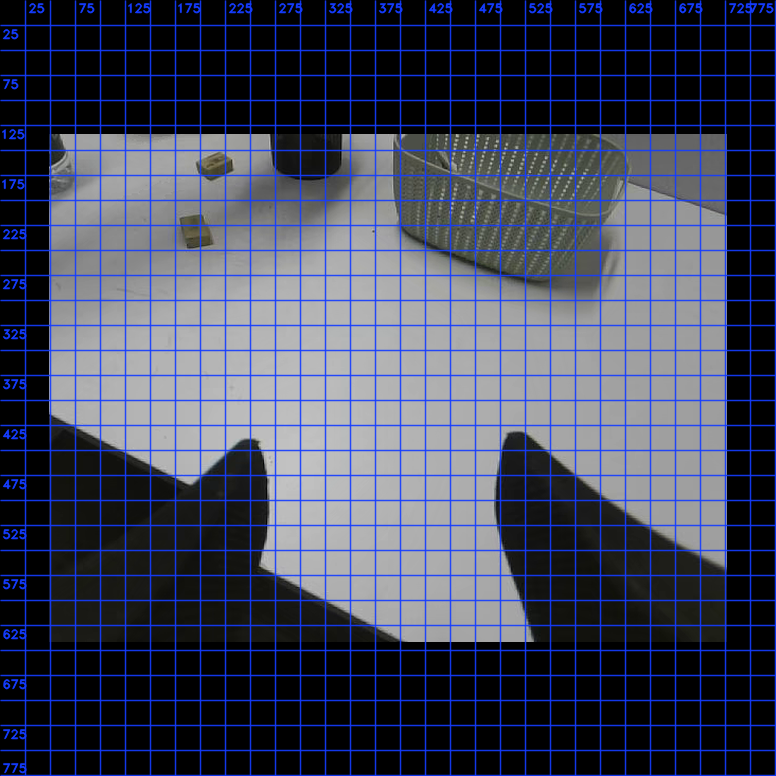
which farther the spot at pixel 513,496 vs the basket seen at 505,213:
basket seen at 505,213
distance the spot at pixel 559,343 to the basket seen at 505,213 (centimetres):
12.1
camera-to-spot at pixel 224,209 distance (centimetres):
51.9
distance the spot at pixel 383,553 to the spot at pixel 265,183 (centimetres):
40.5
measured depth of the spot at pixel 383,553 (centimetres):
33.1
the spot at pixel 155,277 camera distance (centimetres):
45.5
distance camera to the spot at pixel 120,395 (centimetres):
38.1
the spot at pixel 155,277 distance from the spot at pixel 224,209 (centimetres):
10.9
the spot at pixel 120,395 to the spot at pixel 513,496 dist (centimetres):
35.0
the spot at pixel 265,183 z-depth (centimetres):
55.2
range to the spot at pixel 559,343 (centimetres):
45.6
